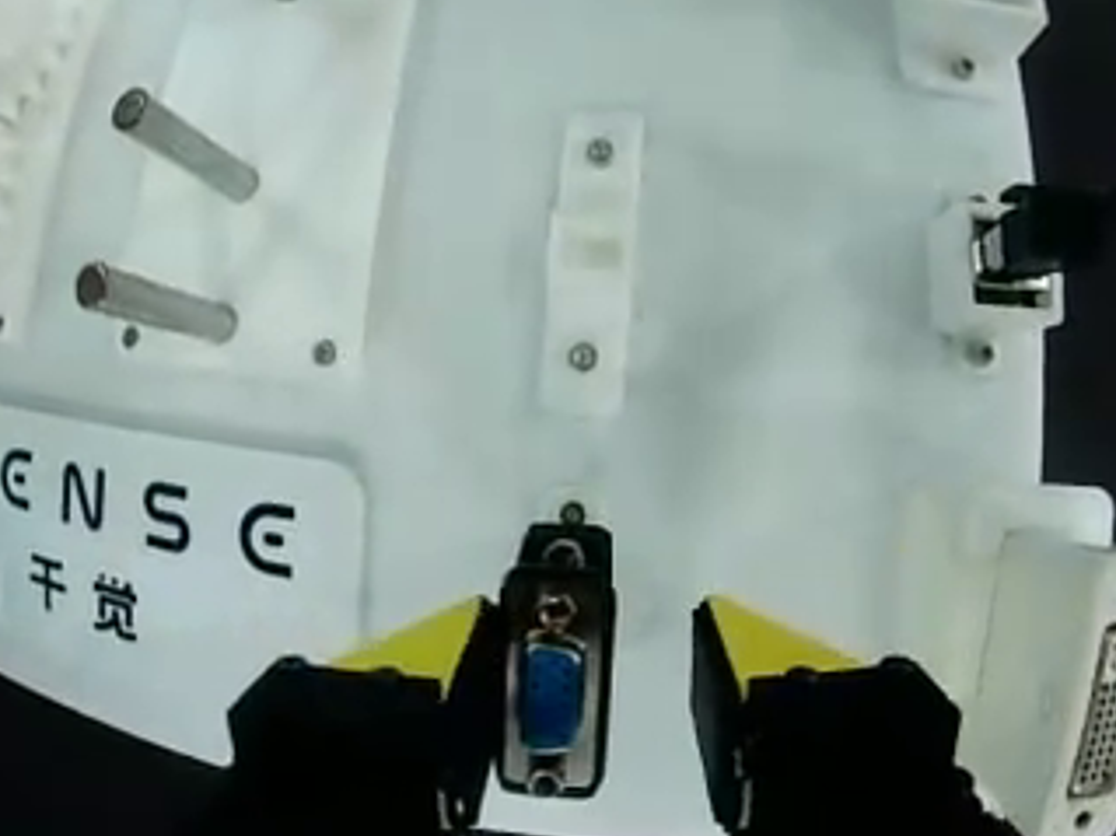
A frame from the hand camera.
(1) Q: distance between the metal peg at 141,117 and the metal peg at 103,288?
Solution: Roughly 2.9 centimeters in a straight line.
